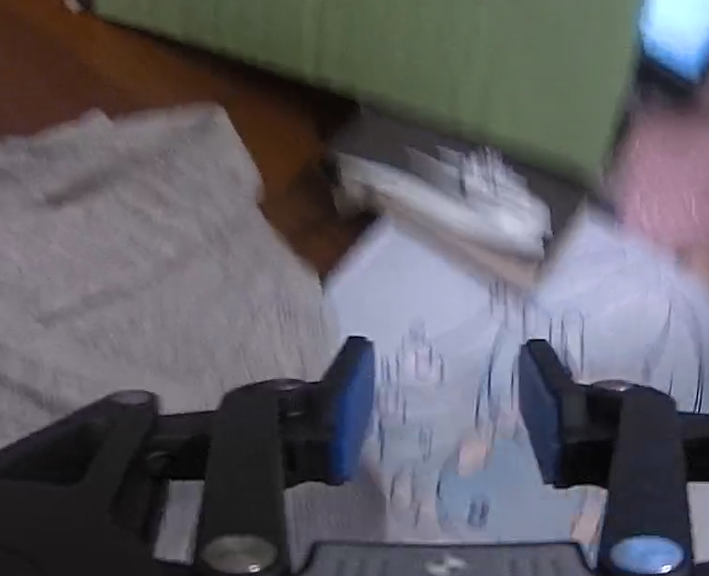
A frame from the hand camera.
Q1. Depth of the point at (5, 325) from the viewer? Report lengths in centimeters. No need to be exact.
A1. 24 centimeters

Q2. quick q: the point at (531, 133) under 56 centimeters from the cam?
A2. Yes

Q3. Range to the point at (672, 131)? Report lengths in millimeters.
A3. 347 millimeters

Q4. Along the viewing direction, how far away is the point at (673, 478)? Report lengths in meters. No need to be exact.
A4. 0.07 meters

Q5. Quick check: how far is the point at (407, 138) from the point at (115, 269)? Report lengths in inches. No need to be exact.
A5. 5 inches

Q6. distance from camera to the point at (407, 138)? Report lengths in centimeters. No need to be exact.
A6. 29 centimeters

